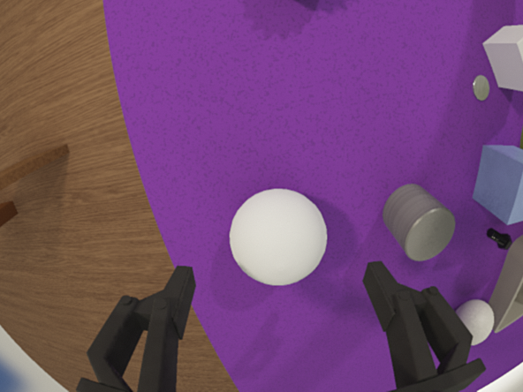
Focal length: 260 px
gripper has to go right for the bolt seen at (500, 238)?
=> Yep.
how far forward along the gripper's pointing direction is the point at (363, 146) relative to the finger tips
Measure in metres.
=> 0.069
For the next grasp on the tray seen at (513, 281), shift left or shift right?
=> right
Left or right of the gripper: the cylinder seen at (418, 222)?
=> right
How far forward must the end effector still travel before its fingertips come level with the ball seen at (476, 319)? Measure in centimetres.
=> 2.6
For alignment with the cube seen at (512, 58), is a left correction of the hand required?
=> Nope.
